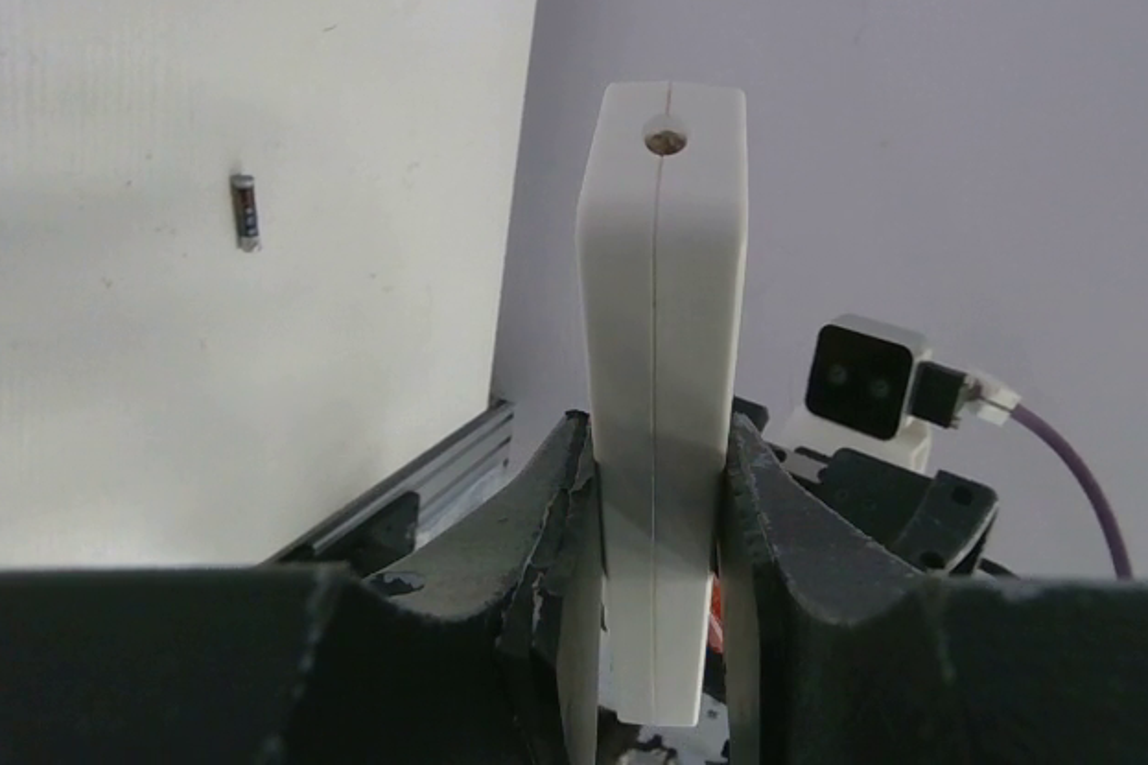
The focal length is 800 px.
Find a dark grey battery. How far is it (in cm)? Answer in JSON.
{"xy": [246, 216], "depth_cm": 43.4}
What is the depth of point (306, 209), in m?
0.488
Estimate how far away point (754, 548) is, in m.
0.086
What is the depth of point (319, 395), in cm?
54.5
